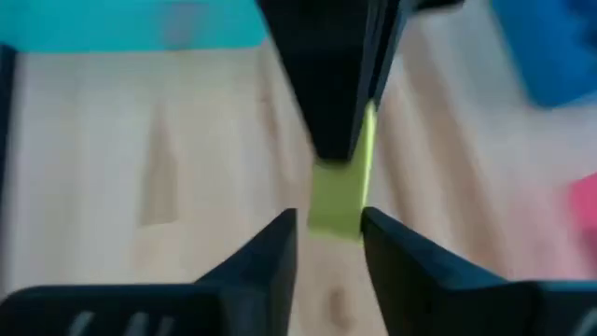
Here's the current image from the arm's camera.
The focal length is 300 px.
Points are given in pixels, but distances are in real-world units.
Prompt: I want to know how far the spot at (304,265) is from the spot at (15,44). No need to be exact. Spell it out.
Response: thirty-two centimetres

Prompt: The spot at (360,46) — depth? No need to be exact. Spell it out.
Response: seven centimetres

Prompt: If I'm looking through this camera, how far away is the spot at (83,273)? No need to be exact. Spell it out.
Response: twenty-three centimetres

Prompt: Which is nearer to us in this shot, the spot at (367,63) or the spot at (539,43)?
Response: the spot at (367,63)

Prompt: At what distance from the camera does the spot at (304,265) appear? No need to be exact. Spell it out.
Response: twenty-four centimetres

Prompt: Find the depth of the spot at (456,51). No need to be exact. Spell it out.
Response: thirty-one centimetres

